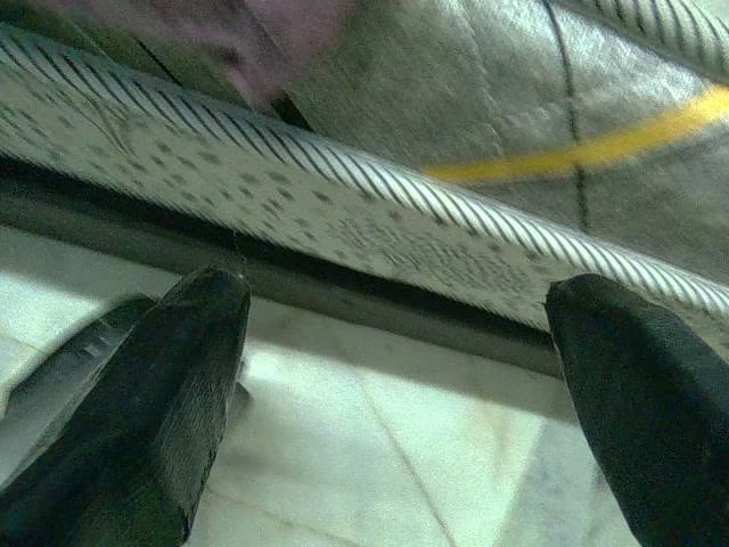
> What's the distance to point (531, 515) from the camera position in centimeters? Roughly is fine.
In camera coordinates, point (531, 515) has a depth of 57 cm.
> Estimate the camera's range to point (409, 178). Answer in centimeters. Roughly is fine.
Measured from the camera, point (409, 178) is 16 cm away.
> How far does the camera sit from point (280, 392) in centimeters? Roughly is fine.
The range from the camera to point (280, 392) is 51 cm.
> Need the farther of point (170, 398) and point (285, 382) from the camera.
Of point (170, 398) and point (285, 382), the more remote from the camera is point (285, 382).
